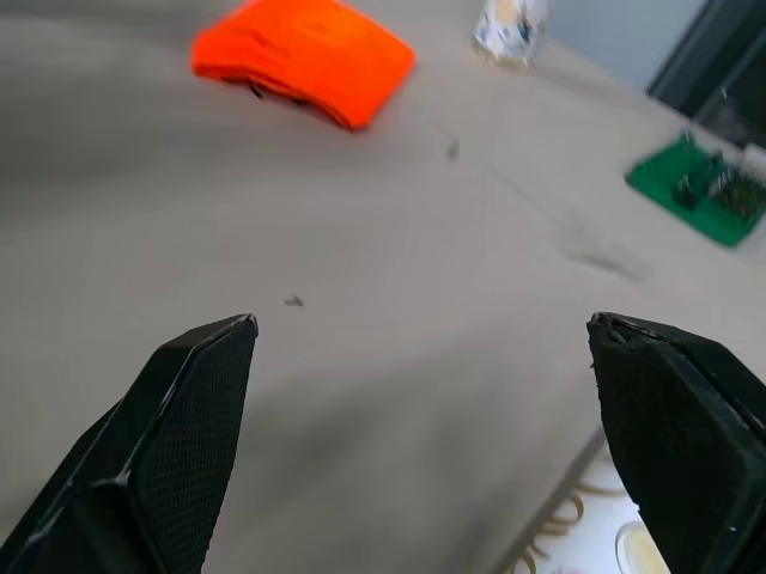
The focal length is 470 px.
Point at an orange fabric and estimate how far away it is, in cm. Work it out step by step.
Location: (315, 50)
Endpoints: (220, 21), (399, 84)
Size in the image = sqrt((399 - 220)^2 + (84 - 21)^2) = 190 px
Real size ≈ 15.0 cm
Distance from the camera = focal length * real size / size in the image = 470 * 15.0 / 190 = 37.1 cm
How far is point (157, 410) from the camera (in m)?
0.063
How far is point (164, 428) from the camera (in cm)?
6.2
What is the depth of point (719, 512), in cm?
6.1
